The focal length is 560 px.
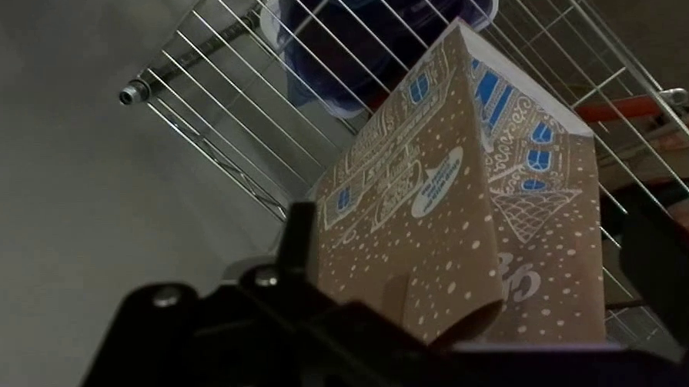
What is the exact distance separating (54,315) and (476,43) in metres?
0.491

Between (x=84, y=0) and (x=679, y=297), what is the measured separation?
2.759ft

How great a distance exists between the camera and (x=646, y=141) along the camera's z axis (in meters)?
0.731

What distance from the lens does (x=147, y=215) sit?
708mm

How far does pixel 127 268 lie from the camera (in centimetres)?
65.6

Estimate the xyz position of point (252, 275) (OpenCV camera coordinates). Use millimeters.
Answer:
(-19, 17, 116)

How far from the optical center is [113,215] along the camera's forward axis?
67.3cm

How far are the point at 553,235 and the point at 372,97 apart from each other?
41.5 centimetres

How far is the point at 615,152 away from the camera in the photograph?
0.826 meters

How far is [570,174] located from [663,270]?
1.096 ft

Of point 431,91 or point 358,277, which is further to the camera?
point 431,91

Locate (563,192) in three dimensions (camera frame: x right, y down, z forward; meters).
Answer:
(0.168, -0.001, 0.427)

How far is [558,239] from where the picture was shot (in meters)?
0.367

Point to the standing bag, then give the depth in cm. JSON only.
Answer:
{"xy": [405, 218], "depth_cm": 37.0}

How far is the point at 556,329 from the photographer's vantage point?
294 millimetres

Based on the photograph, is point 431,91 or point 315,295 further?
point 431,91

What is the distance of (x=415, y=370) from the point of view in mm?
84

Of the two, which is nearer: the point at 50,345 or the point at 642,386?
the point at 642,386
